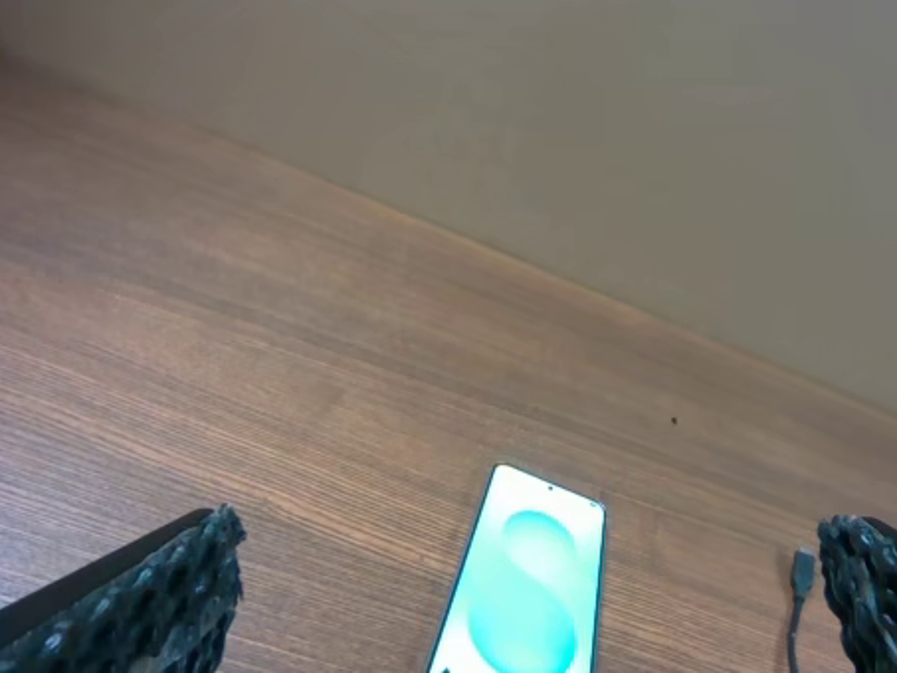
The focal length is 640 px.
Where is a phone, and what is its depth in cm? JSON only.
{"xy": [523, 610], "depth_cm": 29.0}
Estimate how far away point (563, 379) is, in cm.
47.9
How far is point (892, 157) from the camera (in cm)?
55.4
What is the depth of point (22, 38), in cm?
57.9
